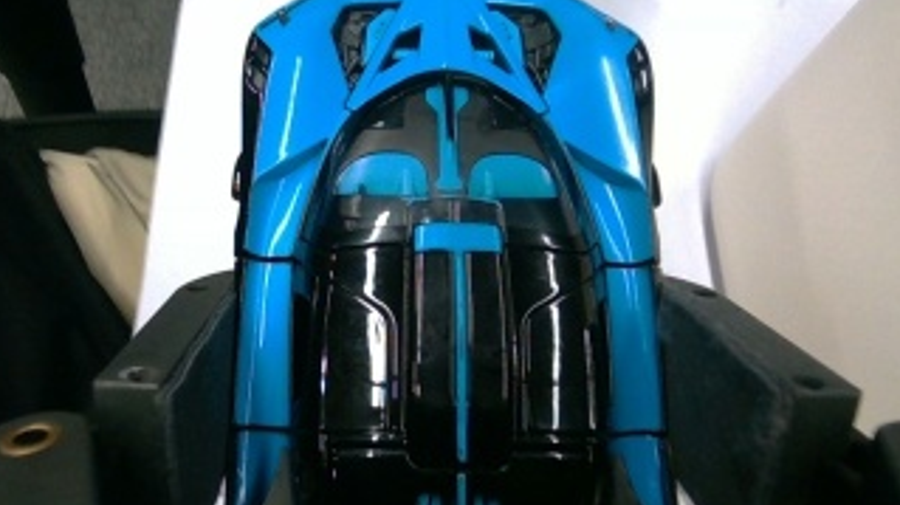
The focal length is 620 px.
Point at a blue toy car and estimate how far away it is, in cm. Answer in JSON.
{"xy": [450, 385], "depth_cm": 7.6}
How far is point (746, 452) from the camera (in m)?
0.07
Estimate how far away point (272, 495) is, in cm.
7.7
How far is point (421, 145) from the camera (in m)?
0.09
